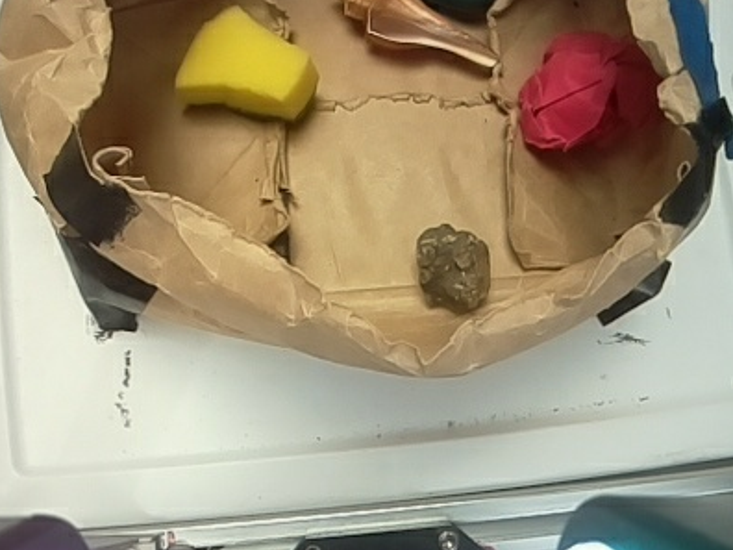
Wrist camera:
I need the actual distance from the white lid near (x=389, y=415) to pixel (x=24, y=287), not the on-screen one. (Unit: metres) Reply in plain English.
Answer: Roughly 0.188 m in a straight line.
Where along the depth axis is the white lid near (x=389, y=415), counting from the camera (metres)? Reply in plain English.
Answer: The depth is 0.283 m.
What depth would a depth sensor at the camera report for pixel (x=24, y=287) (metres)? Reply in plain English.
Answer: 0.283 m, roughly.
